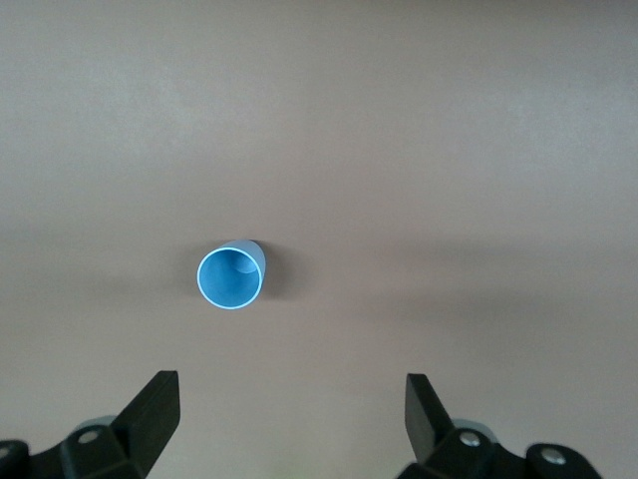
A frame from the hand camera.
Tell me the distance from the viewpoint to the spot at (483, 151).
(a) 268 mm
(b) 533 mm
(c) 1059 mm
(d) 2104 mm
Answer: (b)
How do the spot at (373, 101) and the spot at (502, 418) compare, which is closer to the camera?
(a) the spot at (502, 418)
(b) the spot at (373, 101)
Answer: (b)
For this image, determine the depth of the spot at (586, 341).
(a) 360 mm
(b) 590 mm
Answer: (b)
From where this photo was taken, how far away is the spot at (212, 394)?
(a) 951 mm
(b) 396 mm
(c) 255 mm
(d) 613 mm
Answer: (d)
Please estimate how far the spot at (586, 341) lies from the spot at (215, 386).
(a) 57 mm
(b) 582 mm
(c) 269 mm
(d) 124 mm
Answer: (b)
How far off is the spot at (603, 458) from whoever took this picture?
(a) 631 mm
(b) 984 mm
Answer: (a)
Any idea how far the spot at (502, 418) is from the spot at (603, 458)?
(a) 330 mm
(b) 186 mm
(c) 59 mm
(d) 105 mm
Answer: (b)
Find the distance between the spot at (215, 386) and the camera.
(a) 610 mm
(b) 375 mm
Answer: (a)
